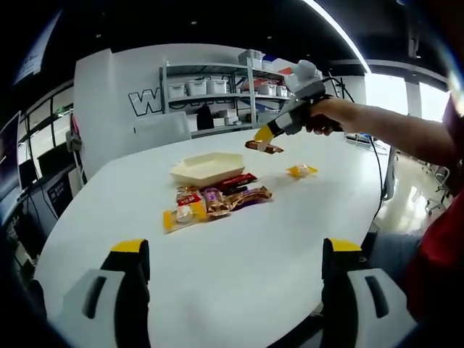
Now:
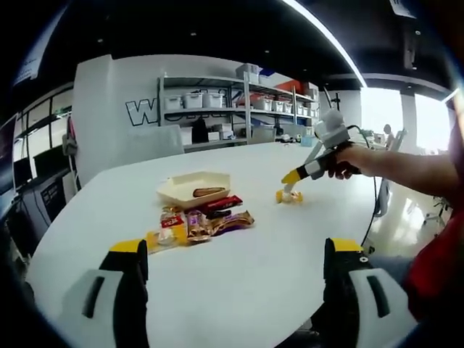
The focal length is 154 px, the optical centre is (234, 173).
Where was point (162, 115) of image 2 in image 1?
[166, 104]
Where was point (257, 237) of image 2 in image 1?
[276, 210]
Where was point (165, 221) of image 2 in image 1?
[182, 200]
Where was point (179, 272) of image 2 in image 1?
[201, 248]
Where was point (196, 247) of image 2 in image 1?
[215, 223]
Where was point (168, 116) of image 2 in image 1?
[172, 104]
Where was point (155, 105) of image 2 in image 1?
[158, 94]
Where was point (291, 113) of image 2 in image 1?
hidden
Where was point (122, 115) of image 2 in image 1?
[126, 106]
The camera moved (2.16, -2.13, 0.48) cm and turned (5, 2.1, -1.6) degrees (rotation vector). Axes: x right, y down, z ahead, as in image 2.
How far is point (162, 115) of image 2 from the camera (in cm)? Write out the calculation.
Same point in image 1: (166, 104)
Lens distortion: too large to triangulate
Depth ≈ 184.7 cm
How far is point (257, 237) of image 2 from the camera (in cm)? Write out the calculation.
Same point in image 1: (276, 210)
Lens distortion: small
Without the rotation = (276, 210) rotated by (-5, -2.1, 1.6) degrees = (270, 225)
Disparity in x = 270 - 257 = 13 px
Pixels from centre = 270 - 234 = 36 px
Depth = (focal length × move right - pixels from centre × move ahead) / disparity = (154 × 2.16 - 36 × 0.48) / 13 = (332.64 - 17.28) / 13 = 315.36 / 13 = 24.3 cm
